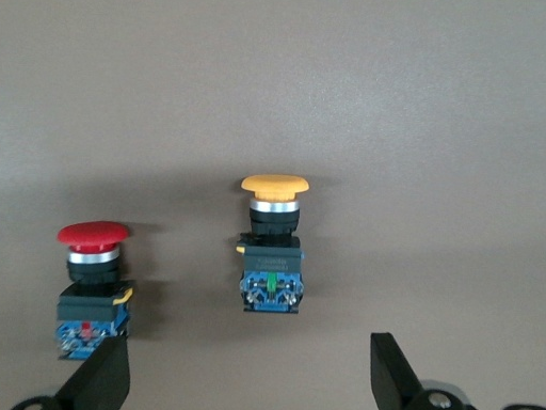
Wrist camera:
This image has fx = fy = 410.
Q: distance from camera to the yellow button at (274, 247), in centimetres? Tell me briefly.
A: The z-distance from the camera to the yellow button at (274, 247) is 23.9 centimetres.
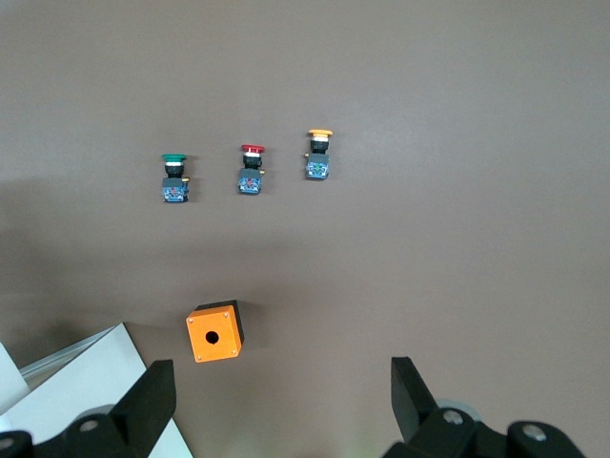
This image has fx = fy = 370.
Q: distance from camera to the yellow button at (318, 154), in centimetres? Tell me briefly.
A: The z-distance from the camera to the yellow button at (318, 154) is 59.3 centimetres.
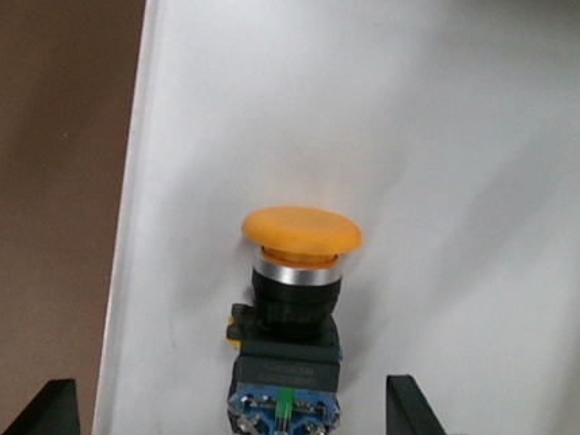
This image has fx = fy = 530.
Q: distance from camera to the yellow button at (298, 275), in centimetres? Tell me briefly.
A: The z-distance from the camera to the yellow button at (298, 275) is 16.6 centimetres.
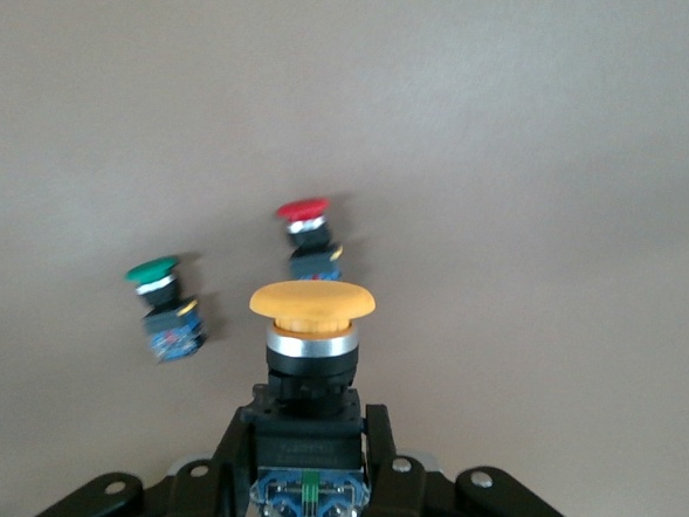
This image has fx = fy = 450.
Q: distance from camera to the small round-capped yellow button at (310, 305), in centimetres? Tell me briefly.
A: The z-distance from the camera to the small round-capped yellow button at (310, 305) is 13.6 centimetres.
